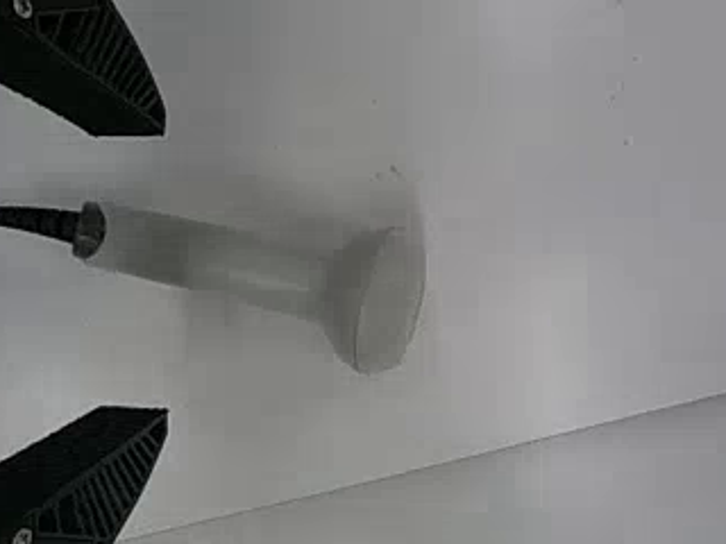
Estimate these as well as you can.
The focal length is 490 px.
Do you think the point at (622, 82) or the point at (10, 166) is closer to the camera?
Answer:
The point at (10, 166).
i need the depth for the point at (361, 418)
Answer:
11.0 inches.
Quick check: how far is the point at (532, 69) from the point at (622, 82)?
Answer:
2.7 inches.
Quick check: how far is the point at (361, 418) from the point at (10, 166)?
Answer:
8.6 inches.
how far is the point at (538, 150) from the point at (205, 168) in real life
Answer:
7.8 inches.
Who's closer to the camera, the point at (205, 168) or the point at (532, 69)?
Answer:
The point at (205, 168).
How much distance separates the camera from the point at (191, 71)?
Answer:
9.6 inches.
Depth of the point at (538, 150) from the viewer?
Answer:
12.0 inches.
